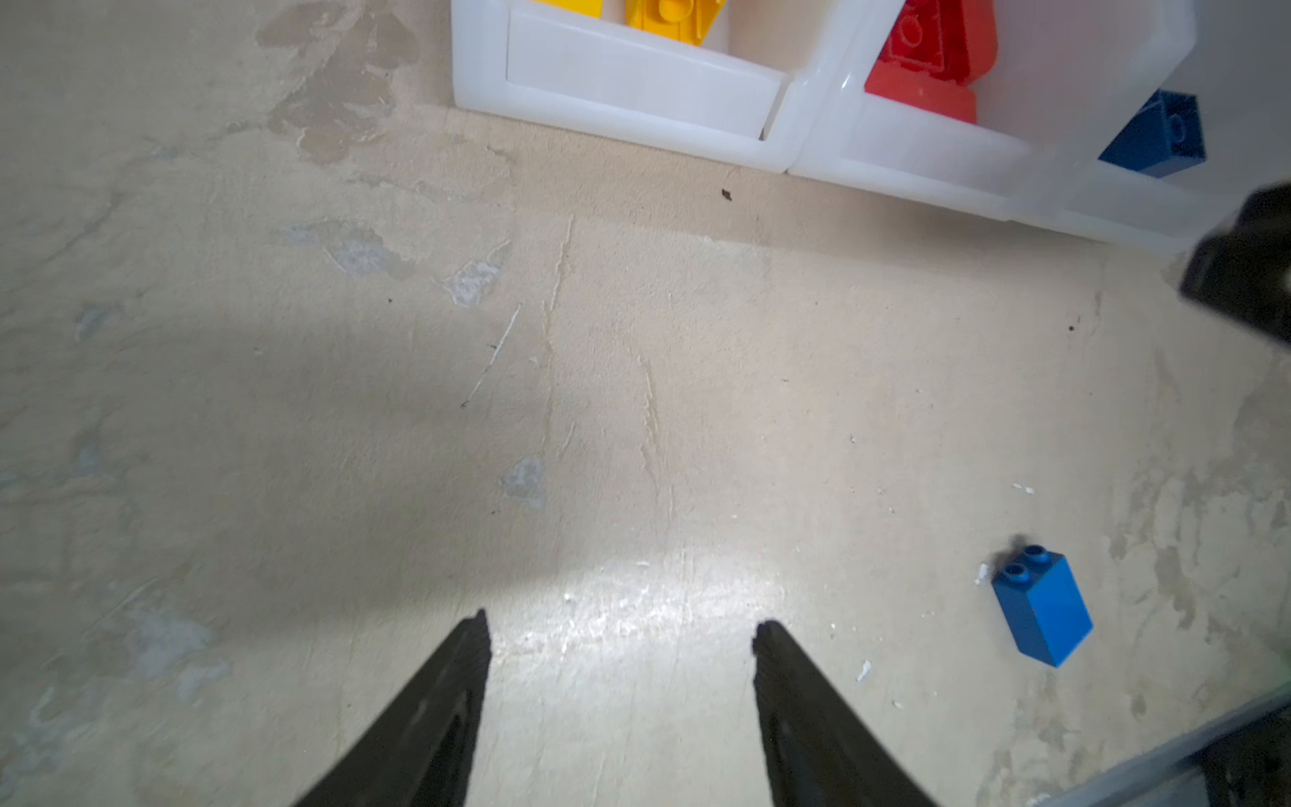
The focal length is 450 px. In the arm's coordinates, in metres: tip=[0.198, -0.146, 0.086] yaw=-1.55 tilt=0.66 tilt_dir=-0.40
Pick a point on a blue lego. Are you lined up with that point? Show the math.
Blue lego: at (1037, 592)
Spot straight below the gripper: (570, 568)
Offset right in the image ≈ 0.214 m
Offset up in the image ≈ -0.021 m
Image right, in the arm's axes = (cos(yaw), sin(yaw)) = (cos(-1.55), sin(-1.55)) = (0.021, -1.000)
Image up, in the arm's axes = (-sin(yaw), cos(yaw)) = (1.000, 0.021)
Move = offset right × image right + offset up × image up = 0.214 × (0.021, -1.000) + (-0.021) × (1.000, 0.021) = (-0.017, -0.214) m
Target = tip + move = (0.198, -0.146) + (-0.017, -0.214) = (0.181, -0.360) m
Length of the move = √((-0.017)² + (-0.214)²) = 0.215 m
Lined up (within 0.02 m)? 0.215 ≥ 0.02, so no
